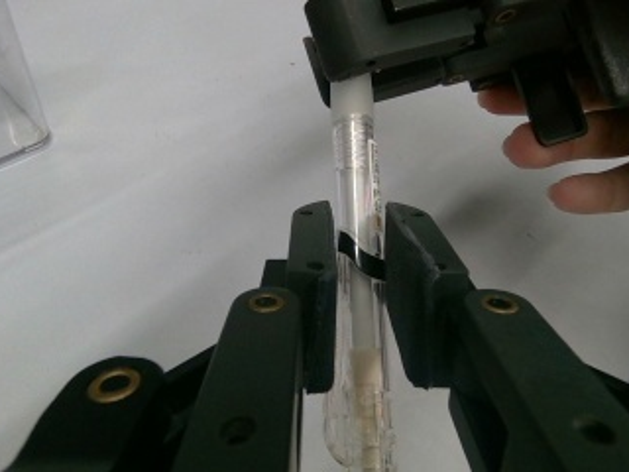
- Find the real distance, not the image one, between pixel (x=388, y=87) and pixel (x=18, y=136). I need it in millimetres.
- ~147 mm
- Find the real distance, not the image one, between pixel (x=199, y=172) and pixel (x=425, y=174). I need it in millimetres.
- ~121 mm
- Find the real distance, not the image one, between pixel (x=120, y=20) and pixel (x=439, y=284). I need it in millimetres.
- ~240 mm
